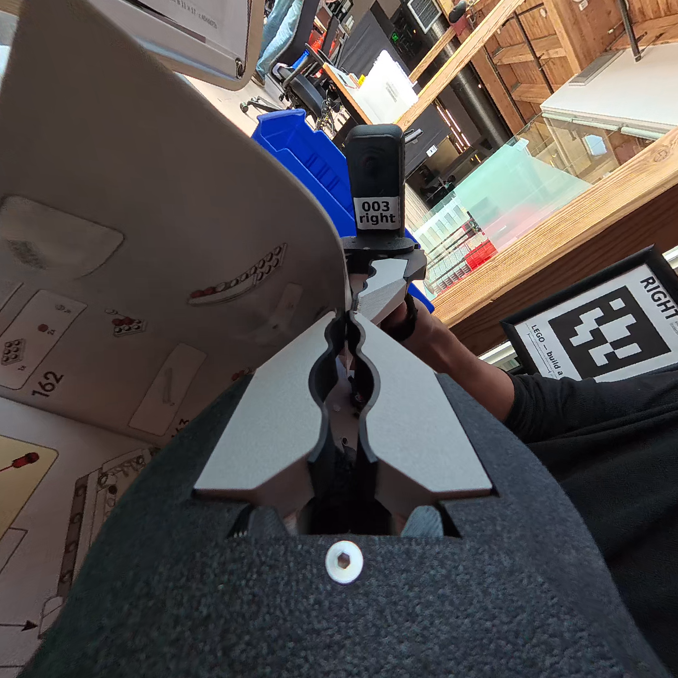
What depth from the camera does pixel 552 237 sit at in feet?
2.530

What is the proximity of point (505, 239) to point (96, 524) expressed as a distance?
13.498 ft

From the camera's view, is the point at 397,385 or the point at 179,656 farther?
the point at 397,385

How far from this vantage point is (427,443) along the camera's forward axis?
0.240 feet

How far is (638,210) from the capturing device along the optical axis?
0.655 meters

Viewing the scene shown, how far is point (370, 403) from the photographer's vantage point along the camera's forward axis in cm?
8.5

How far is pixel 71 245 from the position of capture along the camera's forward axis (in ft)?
0.450

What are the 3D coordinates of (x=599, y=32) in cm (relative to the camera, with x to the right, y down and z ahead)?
(318.8, -372.3, 377.5)

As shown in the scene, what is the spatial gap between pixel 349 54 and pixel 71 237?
6.248 meters

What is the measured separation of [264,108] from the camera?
288.1 centimetres

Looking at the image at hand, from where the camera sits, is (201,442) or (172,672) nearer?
(172,672)

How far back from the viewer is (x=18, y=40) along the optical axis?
0.076 meters

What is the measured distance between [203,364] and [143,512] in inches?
5.85

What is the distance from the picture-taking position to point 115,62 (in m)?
0.081

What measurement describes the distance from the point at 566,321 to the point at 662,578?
52.9 cm

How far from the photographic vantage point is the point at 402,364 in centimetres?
10.1

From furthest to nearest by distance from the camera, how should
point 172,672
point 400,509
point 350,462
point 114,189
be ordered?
point 350,462 → point 114,189 → point 400,509 → point 172,672

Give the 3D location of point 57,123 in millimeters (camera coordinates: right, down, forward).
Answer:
(-80, -61, 93)

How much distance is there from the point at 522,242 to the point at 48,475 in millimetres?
1011

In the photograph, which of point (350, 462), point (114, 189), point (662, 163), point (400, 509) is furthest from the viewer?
point (662, 163)

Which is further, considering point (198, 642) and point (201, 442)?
point (201, 442)

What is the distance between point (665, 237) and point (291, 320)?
0.950 meters

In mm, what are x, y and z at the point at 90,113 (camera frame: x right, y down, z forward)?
(-69, -62, 91)
